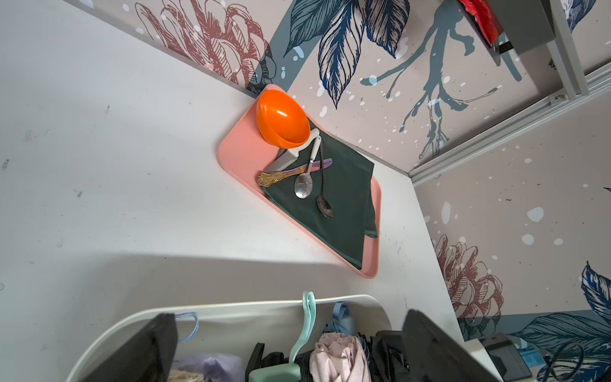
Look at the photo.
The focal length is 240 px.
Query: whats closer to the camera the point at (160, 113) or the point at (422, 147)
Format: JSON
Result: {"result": "point at (160, 113)"}
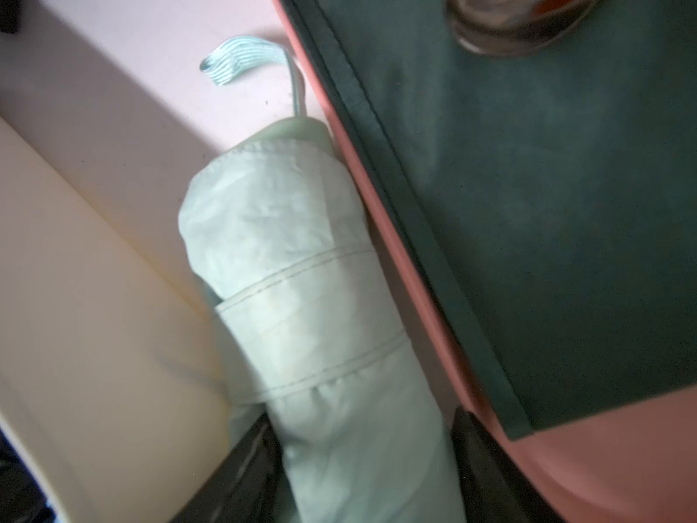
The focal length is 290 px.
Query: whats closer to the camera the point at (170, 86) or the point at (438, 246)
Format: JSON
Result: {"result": "point at (438, 246)"}
